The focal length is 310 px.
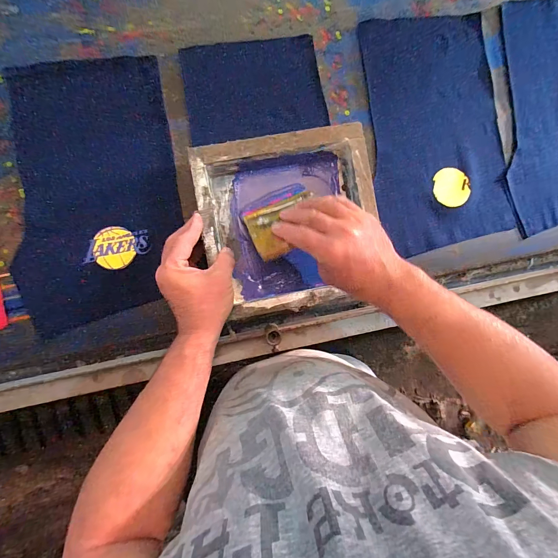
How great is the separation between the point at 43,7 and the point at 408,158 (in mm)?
562

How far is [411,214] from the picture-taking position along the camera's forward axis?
1.579 feet

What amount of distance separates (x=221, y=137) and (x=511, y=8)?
1.671 feet

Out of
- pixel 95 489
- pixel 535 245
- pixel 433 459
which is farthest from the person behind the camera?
pixel 535 245

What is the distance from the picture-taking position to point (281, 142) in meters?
0.419

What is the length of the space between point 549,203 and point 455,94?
9.08 inches

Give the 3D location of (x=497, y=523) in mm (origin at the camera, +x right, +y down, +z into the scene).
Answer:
(138, 155, 197)

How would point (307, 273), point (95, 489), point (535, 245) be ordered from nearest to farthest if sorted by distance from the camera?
point (95, 489) < point (307, 273) < point (535, 245)

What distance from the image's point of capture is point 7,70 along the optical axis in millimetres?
416

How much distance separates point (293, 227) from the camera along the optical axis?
36.7 cm

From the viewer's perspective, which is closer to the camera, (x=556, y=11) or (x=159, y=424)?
(x=159, y=424)

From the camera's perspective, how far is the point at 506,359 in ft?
1.117

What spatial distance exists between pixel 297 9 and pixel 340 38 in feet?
0.249

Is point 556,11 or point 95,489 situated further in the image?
point 556,11

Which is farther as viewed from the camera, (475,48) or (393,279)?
(475,48)

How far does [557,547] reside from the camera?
0.594 feet

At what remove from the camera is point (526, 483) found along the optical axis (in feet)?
0.776

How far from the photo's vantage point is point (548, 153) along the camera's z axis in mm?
497

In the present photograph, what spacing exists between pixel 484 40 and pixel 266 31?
348 mm

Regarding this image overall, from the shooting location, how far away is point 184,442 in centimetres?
35.1

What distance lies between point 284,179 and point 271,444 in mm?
351

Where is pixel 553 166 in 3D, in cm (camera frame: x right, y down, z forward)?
(44.2, -18.1, 50.0)

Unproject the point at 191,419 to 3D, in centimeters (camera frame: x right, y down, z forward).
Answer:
(-10.1, 16.4, 36.1)
